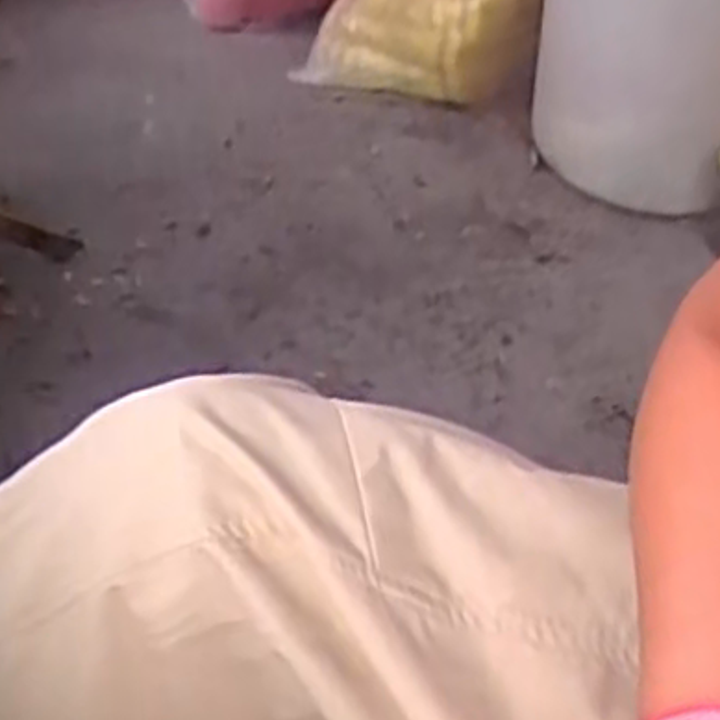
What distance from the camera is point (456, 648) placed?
18.58 inches

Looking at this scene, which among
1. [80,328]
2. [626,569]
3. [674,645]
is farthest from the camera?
[80,328]

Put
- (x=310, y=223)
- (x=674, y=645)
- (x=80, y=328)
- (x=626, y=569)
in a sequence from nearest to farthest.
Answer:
(x=674, y=645) < (x=626, y=569) < (x=80, y=328) < (x=310, y=223)

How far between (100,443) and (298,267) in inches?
31.55

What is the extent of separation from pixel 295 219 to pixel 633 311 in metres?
0.397

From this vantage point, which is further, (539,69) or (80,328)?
(539,69)

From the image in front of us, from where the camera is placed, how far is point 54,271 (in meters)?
1.280

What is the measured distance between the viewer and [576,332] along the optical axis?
4.203 feet

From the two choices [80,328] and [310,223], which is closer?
[80,328]

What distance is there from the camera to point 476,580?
1.590ft

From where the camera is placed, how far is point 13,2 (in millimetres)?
1466

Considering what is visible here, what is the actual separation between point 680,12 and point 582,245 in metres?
0.284

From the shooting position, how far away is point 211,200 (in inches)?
55.38

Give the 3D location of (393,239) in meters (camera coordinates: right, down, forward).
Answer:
(0.038, -0.137, 1.377)

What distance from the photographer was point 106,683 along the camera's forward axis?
522 millimetres

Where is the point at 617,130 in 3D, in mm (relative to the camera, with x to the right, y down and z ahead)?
(284, -253, 1330)

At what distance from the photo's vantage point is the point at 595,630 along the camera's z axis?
18.76 inches

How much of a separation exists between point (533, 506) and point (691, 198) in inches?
36.91

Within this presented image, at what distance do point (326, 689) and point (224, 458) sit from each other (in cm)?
10.5

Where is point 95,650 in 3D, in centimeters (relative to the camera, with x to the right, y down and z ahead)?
(-11.6, 12.8, 51.6)

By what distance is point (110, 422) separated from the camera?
1.773ft

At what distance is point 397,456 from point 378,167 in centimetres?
97.8

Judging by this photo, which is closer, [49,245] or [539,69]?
[49,245]
